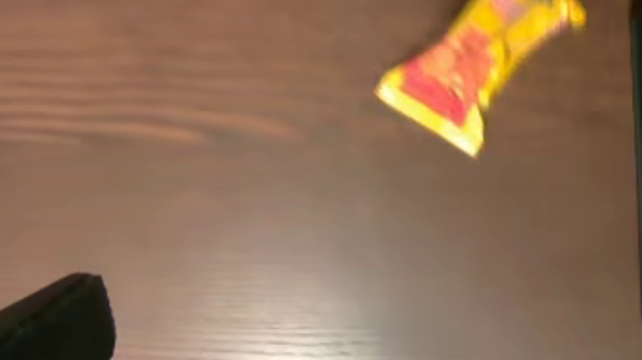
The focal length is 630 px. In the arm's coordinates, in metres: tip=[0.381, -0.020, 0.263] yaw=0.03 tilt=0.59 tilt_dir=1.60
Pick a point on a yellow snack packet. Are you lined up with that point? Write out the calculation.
Yellow snack packet: pixel (445, 85)
Where the gripper would land: (390, 208)
Gap right in the image ≈ 0.029 m
Gap up in the image ≈ 0.069 m
Image right, in the arm's axes = (cos(yaw), sin(yaw)) = (cos(0.03), sin(0.03)) = (1.000, 0.030)
Image up, in the arm's axes = (-sin(yaw), cos(yaw)) = (-0.030, 1.000)
Move = gap right × image right + gap up × image up = 0.029 × (1.000, 0.030) + 0.069 × (-0.030, 1.000) = (0.027, 0.070) m
Goal = tip + move = (0.381, -0.020) + (0.027, 0.070) = (0.408, 0.050) m
Length of the move = √(0.027² + 0.070²) = 0.075 m
Lined up (within 0.02 m)? 0.075 ≥ 0.02, so no
